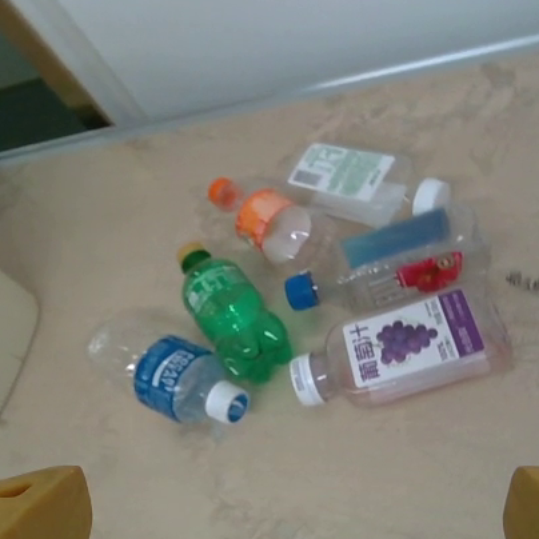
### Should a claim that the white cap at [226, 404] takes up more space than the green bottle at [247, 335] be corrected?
Yes

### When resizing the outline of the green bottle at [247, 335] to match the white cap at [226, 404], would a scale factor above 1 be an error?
Yes

